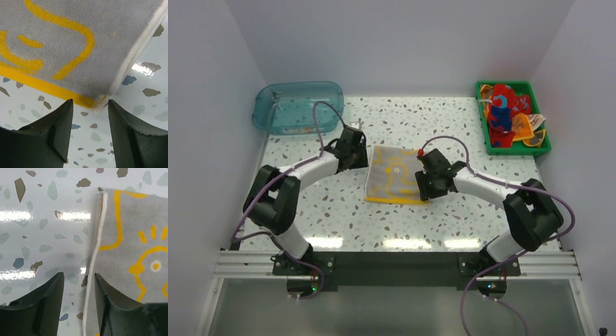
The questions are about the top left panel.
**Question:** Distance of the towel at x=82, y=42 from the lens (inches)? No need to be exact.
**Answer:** 5 in

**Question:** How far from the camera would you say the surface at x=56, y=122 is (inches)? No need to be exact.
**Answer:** 3 in

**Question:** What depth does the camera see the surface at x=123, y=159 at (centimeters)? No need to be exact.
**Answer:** 8 cm

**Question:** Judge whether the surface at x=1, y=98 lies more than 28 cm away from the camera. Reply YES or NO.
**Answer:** NO

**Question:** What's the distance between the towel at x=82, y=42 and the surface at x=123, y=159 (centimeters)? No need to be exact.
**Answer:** 10 cm

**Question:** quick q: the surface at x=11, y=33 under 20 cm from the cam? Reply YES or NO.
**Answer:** YES

